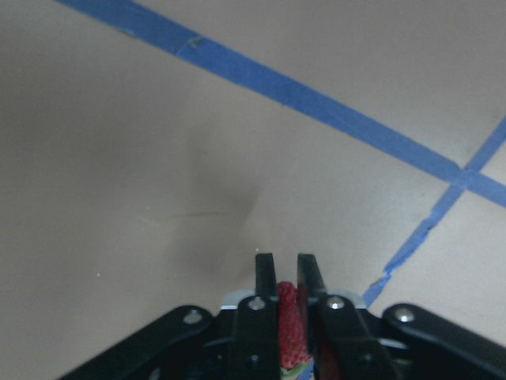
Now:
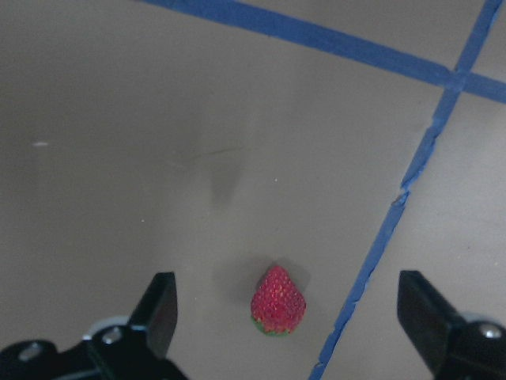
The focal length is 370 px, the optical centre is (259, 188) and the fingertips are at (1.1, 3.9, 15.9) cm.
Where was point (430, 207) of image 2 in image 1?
[407, 292]
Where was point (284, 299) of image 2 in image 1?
out of view
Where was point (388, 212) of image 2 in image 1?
[365, 292]
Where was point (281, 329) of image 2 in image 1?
out of view
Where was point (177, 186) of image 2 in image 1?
[144, 245]
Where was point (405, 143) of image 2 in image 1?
[398, 231]
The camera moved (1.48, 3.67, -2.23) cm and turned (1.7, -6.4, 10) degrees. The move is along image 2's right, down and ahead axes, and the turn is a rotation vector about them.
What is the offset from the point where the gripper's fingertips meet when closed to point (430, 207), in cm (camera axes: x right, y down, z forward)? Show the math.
Match in image 1: (407, 292)
Lens distortion: small
Corrected for the turn = (407, 292) rotated by (-1.7, 6.4, -10) degrees = (477, 277)
Disparity in y = 277 − 207 = 70 px
Pixels from centre = 277 − 188 = 89 px
Depth = (focal length × move down − pixels from centre × move ahead) / disparity = (370 × 3.67 − 89 × (-2.23)) / 70 = (1357.9 − (-198.47)) / 70 = 1556.37 / 70 = 22.2 cm
Right of the camera = (x − centre x) × depth / focal length = (430 − 259) × 22.2 / 370 = 10.3 cm
Down from the camera = (y − centre y) × depth / focal length = (207 − 188) × 22.2 / 370 = 1.1 cm
Offset = (right, down, depth) − fingertips = (10.3, 1.1, 22.2) − (1.1, 3.9, 15.9) = (9.2, -2.8, 6.3) cm
If I closed now, would that point be between the fingertips? no
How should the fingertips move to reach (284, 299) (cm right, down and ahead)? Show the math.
Match in image 1: out of view, so can't triangulate
Estimated depth ≈ 20.9 cm
Right of the camera = (x − centre x) × depth / focal length = (284 − 259) × 20.9 / 370 = 1.4 cm
Down from the camera = (y − centre y) × depth / focal length = (299 − 188) × 20.9 / 370 = 6.3 cm
Offset = (right, down, depth) − fingertips = (1.4, 6.3, 20.9) − (1.1, 3.9, 15.9) = (0.3, 2.4, 5.0) cm
If I closed now, would that point be between the fingertips? no
